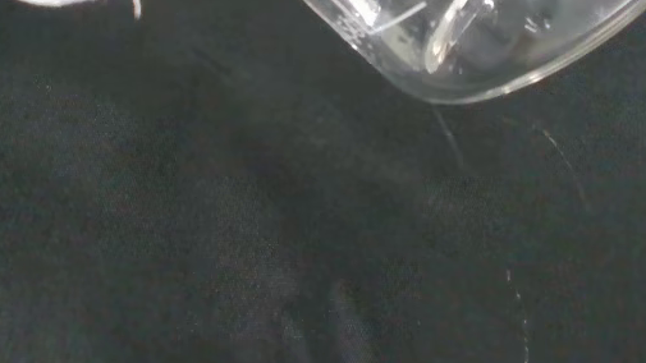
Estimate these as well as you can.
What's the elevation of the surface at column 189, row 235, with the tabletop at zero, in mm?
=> 0 mm
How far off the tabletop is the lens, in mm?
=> 243 mm
